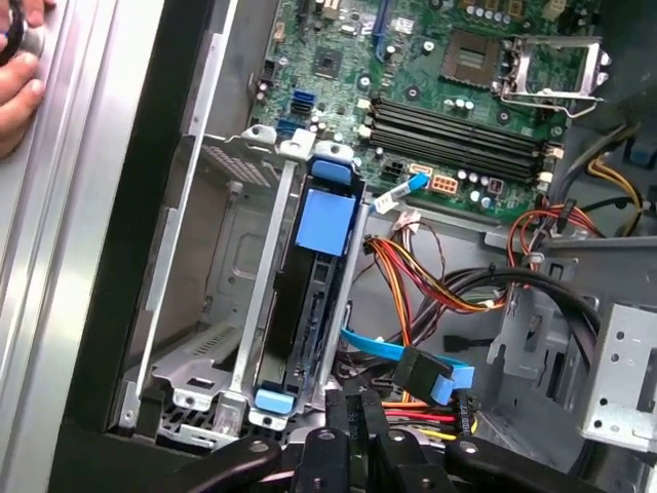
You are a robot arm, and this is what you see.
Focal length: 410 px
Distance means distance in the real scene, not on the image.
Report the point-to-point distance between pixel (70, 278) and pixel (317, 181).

About 26.9 cm apart.

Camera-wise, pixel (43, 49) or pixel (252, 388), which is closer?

Pixel (252, 388) is closer.

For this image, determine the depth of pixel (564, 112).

Close to 31.4 cm.

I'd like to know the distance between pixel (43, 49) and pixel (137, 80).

Approximately 8.1 cm.

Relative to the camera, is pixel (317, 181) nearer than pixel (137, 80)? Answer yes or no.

yes

